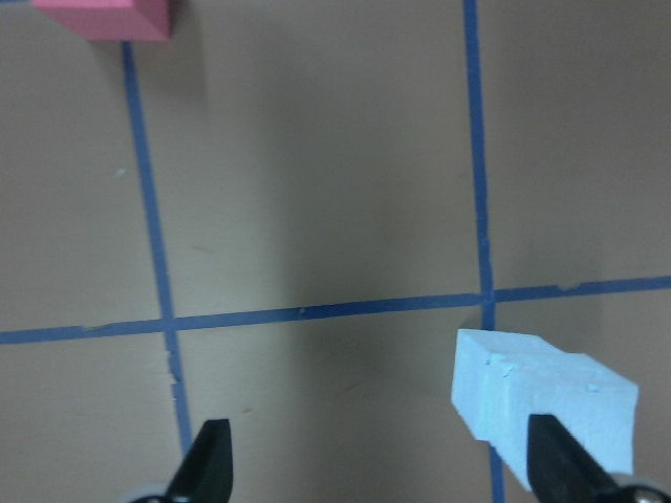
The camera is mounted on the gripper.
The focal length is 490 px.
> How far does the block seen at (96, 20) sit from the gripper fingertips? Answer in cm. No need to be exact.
About 29 centimeters.
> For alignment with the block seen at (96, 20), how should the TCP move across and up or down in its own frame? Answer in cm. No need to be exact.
Left: 16 centimeters and up: 18 centimeters.
